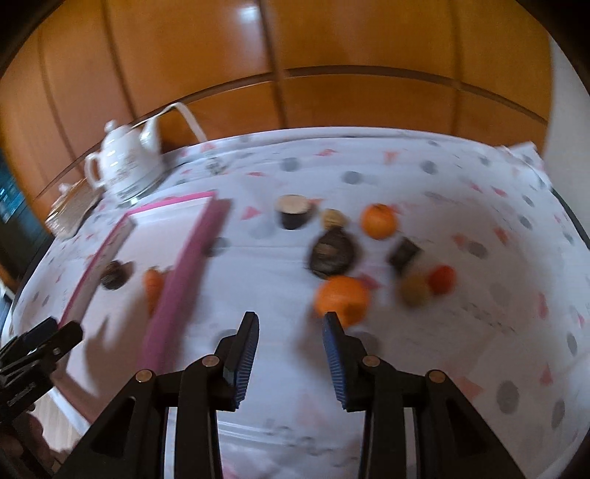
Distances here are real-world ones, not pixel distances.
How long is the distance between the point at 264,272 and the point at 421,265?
0.159 meters

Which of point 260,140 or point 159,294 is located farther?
point 260,140

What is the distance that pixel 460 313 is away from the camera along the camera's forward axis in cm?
15.8

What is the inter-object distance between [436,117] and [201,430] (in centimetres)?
57.9

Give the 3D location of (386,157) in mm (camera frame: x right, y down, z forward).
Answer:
(153, -158, 314)

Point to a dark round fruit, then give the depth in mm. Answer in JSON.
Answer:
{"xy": [330, 254], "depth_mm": 195}

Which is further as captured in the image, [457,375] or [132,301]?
[132,301]

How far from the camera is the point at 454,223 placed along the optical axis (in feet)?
0.765

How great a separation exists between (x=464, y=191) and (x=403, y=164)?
111 mm

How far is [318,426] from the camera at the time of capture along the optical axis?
0.120 metres

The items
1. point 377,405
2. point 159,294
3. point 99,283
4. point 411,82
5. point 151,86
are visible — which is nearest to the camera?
point 377,405

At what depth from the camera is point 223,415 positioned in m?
0.131

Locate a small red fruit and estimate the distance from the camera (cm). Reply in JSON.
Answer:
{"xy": [442, 279], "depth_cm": 16.3}

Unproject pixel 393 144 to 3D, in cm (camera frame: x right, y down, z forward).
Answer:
(20.5, -22.4, 37.9)

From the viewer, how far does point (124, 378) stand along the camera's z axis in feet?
0.492

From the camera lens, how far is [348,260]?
190 mm

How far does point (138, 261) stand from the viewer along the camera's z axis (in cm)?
26.0

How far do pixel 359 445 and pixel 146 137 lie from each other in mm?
576

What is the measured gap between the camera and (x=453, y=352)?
136 millimetres
